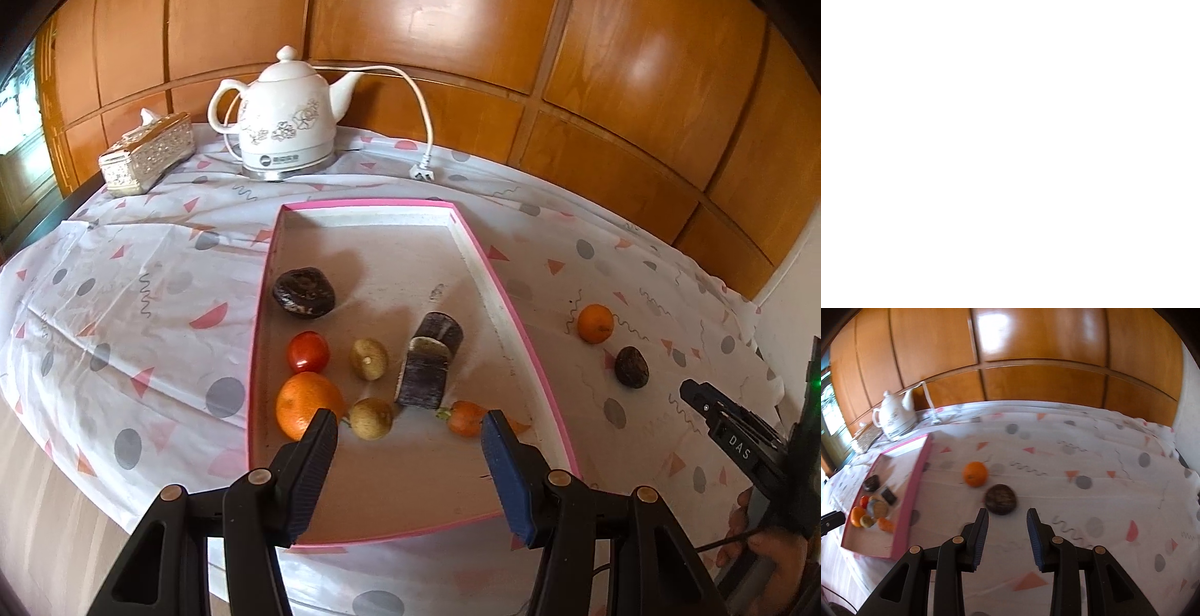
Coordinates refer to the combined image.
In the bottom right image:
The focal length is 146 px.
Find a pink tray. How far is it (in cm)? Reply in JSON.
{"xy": [912, 495], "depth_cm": 19.8}
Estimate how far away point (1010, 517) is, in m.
0.184
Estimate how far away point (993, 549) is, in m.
0.154
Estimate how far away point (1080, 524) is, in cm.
16.4
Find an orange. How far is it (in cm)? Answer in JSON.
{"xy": [974, 473], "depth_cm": 20.7}
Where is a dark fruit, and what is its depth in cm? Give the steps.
Pixel: (1001, 499)
Endpoints: (984, 495), (1017, 503)
Size in pixels = sqrt((1017 - 984)**2 + (503 - 495)**2) = 34 px
Actual size ~ 4.3 cm
Depth = focal length * actual size / size in pixels = 146 * 4.3 / 34 = 18.5 cm
